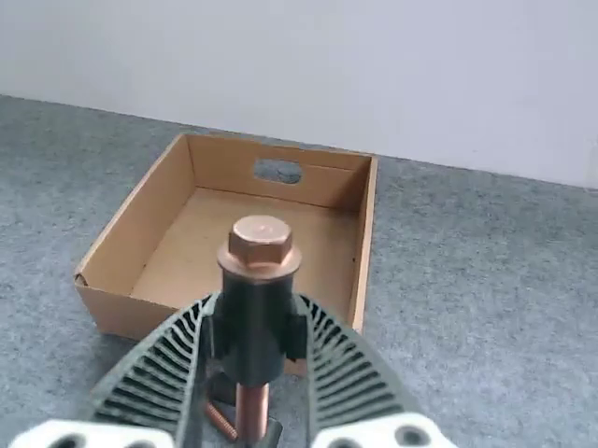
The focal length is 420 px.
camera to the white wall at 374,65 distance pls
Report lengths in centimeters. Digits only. 45.2
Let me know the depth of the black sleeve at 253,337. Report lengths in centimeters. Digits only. 11.0
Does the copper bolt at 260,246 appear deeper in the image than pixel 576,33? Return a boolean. false
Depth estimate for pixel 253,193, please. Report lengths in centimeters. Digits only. 44.4
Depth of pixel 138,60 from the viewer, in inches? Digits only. 19.8
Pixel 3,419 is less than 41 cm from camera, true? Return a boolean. true
